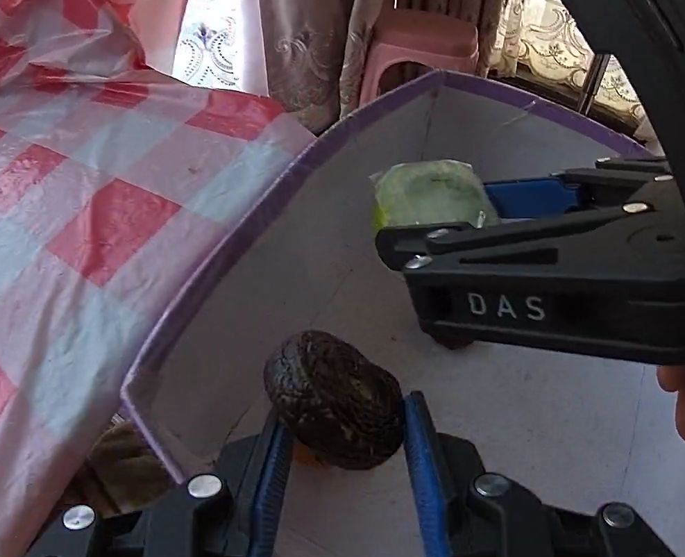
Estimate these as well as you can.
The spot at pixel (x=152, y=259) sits 172 millimeters from the camera.
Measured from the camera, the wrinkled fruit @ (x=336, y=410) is 99 millimeters away.
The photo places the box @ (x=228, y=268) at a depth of 175 millimeters.
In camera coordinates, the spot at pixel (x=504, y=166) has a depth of 318 millimeters.
